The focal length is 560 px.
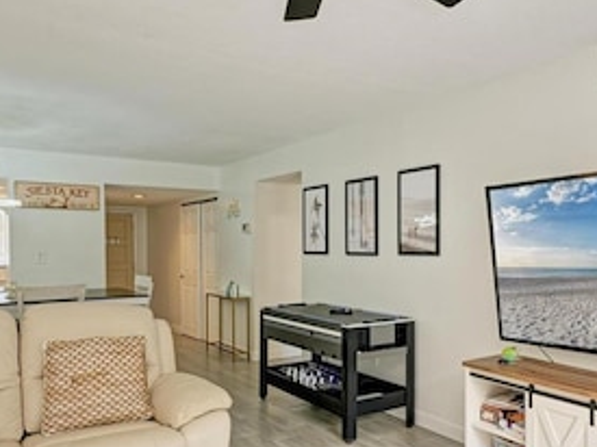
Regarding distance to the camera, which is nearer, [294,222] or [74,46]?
[74,46]

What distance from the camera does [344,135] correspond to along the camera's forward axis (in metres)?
5.01

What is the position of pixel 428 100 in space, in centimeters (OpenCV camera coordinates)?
(97, -89, 401)

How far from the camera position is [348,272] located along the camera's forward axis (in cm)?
497

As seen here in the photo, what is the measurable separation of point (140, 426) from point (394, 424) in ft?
6.82

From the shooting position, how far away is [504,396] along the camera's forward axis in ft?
9.87

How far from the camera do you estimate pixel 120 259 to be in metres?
9.99

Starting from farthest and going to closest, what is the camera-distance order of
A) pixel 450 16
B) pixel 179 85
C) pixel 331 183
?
pixel 331 183, pixel 179 85, pixel 450 16

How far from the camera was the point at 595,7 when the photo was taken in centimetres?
240

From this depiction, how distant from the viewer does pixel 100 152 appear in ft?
21.5

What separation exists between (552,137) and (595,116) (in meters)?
0.29

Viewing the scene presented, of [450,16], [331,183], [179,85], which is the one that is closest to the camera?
[450,16]

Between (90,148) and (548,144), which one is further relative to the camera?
(90,148)

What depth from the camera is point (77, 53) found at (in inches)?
129

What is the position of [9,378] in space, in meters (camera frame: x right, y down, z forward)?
(-1.37, 0.76, 2.86)

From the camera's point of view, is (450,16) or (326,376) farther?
(326,376)

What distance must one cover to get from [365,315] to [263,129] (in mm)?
1940

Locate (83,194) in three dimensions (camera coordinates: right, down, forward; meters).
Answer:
(-2.43, -0.32, 6.80)

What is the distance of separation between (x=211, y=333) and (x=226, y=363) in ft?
4.47

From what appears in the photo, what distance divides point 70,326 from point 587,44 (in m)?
3.10

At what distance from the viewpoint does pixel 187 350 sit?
7.39 m

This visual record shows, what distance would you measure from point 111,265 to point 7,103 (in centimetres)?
585

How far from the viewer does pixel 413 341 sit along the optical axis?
407 cm
